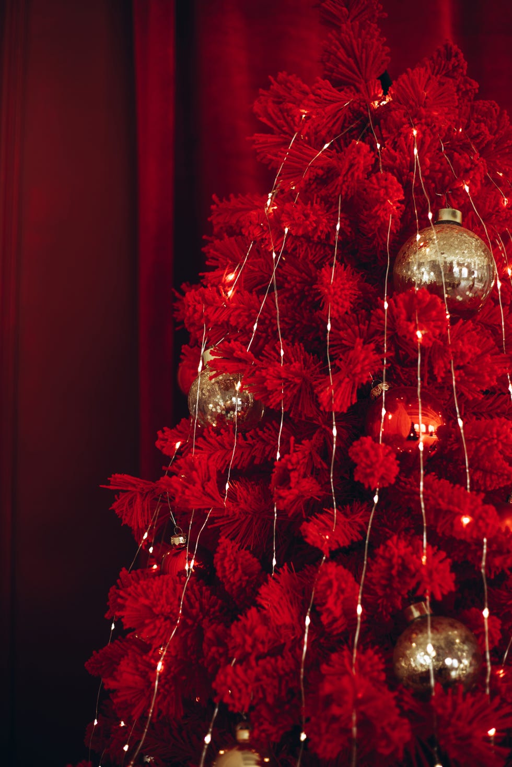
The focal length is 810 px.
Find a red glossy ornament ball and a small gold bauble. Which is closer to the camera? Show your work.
Red glossy ornament ball: at (405, 420), depth: about 67.7 cm
Small gold bauble: at (437, 654), depth: about 60.9 cm
Compare the depths: 60.9 < 67.7
Closer: small gold bauble
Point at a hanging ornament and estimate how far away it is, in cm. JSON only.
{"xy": [448, 264], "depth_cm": 67.6}
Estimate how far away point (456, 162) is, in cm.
75.2
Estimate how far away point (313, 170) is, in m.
0.757
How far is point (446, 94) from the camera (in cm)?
74.0
